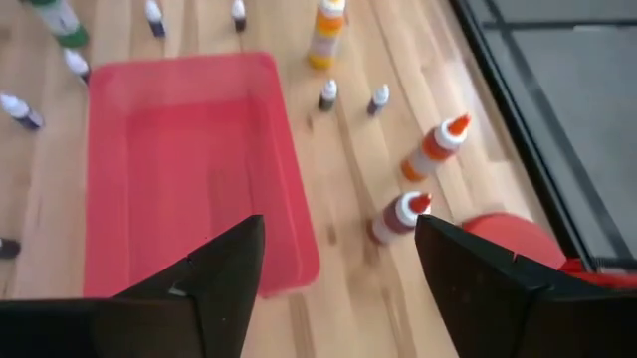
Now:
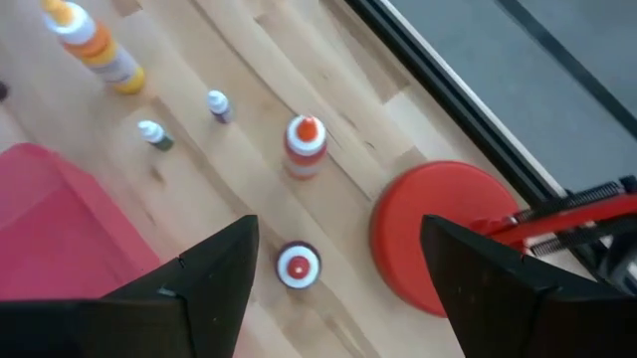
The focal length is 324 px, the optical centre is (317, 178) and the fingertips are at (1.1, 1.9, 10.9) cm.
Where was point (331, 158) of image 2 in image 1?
[437, 179]
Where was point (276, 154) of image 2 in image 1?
[397, 156]
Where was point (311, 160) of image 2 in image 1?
[442, 155]
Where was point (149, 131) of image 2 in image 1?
[331, 88]
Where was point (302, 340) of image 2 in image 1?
[357, 295]
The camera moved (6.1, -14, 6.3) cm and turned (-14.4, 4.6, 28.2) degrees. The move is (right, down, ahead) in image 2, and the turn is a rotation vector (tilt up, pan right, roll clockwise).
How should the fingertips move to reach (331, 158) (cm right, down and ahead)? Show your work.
Match in image 1: (437, 179)
Lens distortion: small
Without the rotation = (437, 179) rotated by (14.4, -4.6, -28.2) degrees = (380, 47)
Shift in y = 47 − 158 = -111 px
Pixels from centre = 47 − 178 = -131 px
Depth = (focal length × move down − pixels from centre × move ahead) / shift = (324 × (-14) − (-131) × 6.3) / (-111) = (-4536 − (-825.3)) / (-111) = -3710.7 / (-111) = 33.4 cm
Right of the camera = (x − centre x) × depth / focal length = (331 − 317) × 33.4 / 324 = 1.4 cm
Down from the camera = (y − centre y) × depth / focal length = (158 − 178) × 33.4 / 324 = -2.1 cm
From the fingertips = (right, down, depth) − fingertips = (1.4, -2.1, 33.4) − (1.1, 1.9, 10.9) = (0.3, -4.0, 22.5) cm
Between the fingers? no
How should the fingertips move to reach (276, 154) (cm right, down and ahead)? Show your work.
Match in image 1: (397, 156)
Lens distortion: small
Without the rotation = (397, 156) rotated by (14.4, -4.6, -28.2) degrees = (334, 44)
Shift in y = 44 − 154 = -110 px
Pixels from centre = 44 − 178 = -134 px
Depth = (focal length × move down − pixels from centre × move ahead) / shift = (324 × (-14) − (-134) × 6.3) / (-110) = (-4536 − (-844.2)) / (-110) = -3691.8 / (-110) = 33.6 cm
Right of the camera = (x − centre x) × depth / focal length = (276 − 317) × 33.6 / 324 = -4.3 cm
Down from the camera = (y − centre y) × depth / focal length = (154 − 178) × 33.6 / 324 = -2.5 cm
From the fingertips = (right, down, depth) − fingertips = (-4.3, -2.5, 33.6) − (1.1, 1.9, 10.9) = (-5.4, -4.4, 22.7) cm
Between the fingers? no
